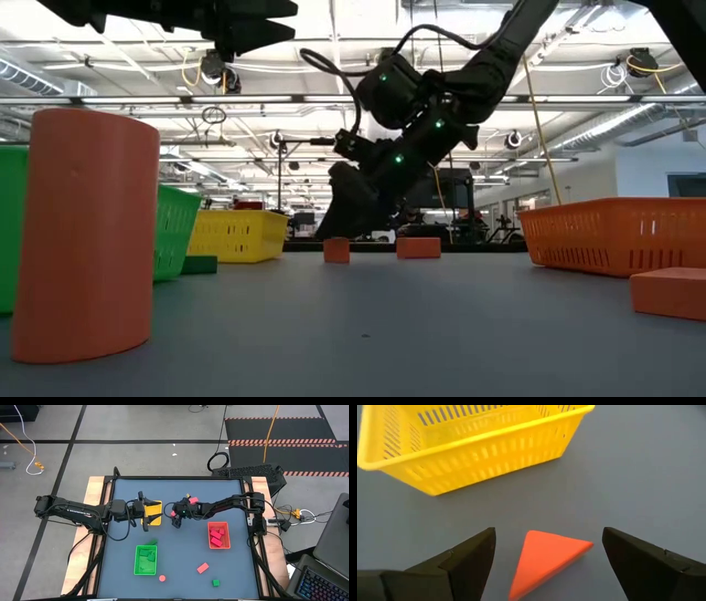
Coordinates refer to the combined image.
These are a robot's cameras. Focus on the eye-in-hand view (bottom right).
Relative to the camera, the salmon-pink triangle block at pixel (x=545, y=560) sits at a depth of 98 millimetres.
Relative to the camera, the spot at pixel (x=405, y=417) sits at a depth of 157 millimetres.
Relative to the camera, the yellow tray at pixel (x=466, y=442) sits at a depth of 106 millimetres.
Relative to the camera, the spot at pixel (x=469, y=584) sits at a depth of 72 millimetres.
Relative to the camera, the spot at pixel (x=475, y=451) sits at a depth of 117 millimetres.
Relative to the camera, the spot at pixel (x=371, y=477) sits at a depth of 161 millimetres.
